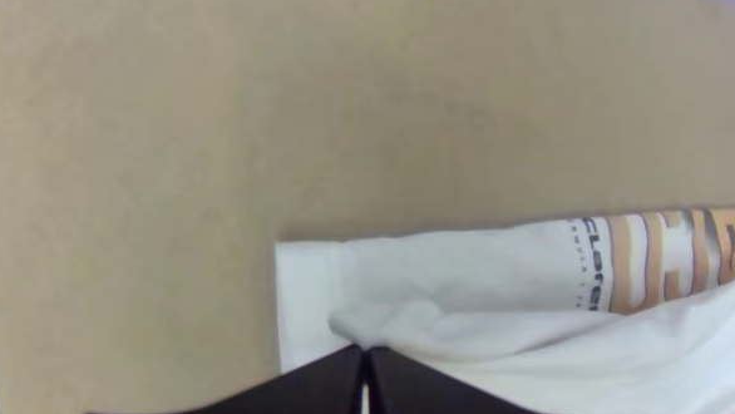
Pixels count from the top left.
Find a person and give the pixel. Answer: I don't see a person.
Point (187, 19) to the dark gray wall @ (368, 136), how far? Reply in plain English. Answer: I can't tell, because I don't see any dark gray wall.
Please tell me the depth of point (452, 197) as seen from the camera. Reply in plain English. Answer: In this image, the depth of point (452, 197) is roughly 22.5 centimeters.
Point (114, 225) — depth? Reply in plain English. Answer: Point (114, 225) appears at a camera distance of 19.6 centimeters.
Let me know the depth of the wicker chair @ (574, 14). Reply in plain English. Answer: I don't see any wicker chair in this image.
